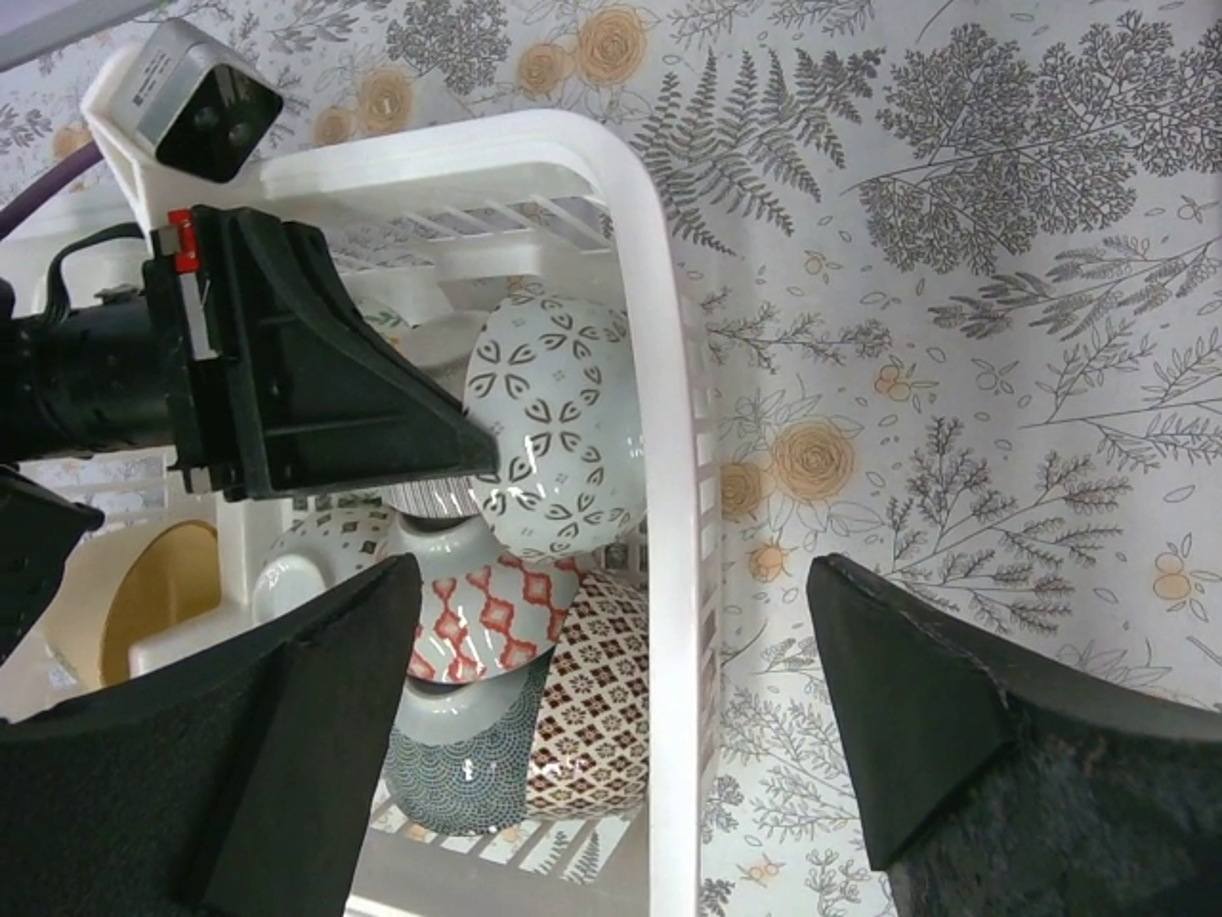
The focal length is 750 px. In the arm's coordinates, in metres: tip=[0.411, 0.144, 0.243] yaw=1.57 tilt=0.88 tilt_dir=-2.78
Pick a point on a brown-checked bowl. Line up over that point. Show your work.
Brown-checked bowl: at (611, 698)
Where the gripper would land: (807, 474)
Error right in the picture ~ -0.058 m
Error up in the picture ~ -0.083 m
Picture right, in the arm's axes = (cos(yaw), sin(yaw)) = (cos(1.57), sin(1.57)) = (0.001, 1.000)
Picture up, in the arm's axes = (-sin(yaw), cos(yaw)) = (-1.000, 0.001)
Move = error right * picture right + error up * picture up = -0.058 * (0.001, 1.000) + (-0.083) * (-1.000, 0.001) = (0.083, -0.058) m
Target = tip + move = (0.411, 0.144) + (0.083, -0.058) = (0.494, 0.086) m
Distance to move = sqrt(0.083**2 + (-0.058)**2) = 0.101 m
Lined up before the move (within 0.02 m)? 0.101 >= 0.02, so no
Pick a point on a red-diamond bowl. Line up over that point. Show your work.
Red-diamond bowl: at (501, 616)
Where the gripper would land: (807, 474)
Error right in the picture ~ -0.112 m
Error up in the picture ~ -0.057 m
Picture right, in the arm's axes = (cos(yaw), sin(yaw)) = (cos(1.57), sin(1.57)) = (0.001, 1.000)
Picture up, in the arm's axes = (-sin(yaw), cos(yaw)) = (-1.000, 0.001)
Move = error right * picture right + error up * picture up = -0.112 * (0.001, 1.000) + (-0.057) * (-1.000, 0.001) = (0.057, -0.112) m
Target = tip + move = (0.411, 0.144) + (0.057, -0.112) = (0.468, 0.032) m
Distance to move = sqrt(0.057**2 + (-0.112)**2) = 0.126 m
Lined up before the move (within 0.02 m)? 0.126 >= 0.02, so no
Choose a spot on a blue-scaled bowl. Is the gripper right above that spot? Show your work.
Blue-scaled bowl: at (461, 755)
Where the gripper would land: (807, 474)
Error right in the picture ~ -0.131 m
Error up in the picture ~ -0.121 m
Picture right, in the arm's axes = (cos(yaw), sin(yaw)) = (cos(1.57), sin(1.57)) = (0.001, 1.000)
Picture up, in the arm's axes = (-sin(yaw), cos(yaw)) = (-1.000, 0.001)
Move = error right * picture right + error up * picture up = -0.131 * (0.001, 1.000) + (-0.121) * (-1.000, 0.001) = (0.121, -0.131) m
Target = tip + move = (0.411, 0.144) + (0.121, -0.131) = (0.532, 0.013) m
Distance to move = sqrt(0.121**2 + (-0.131)**2) = 0.178 m
Lined up (within 0.02 m)? 0.178 >= 0.02, so no
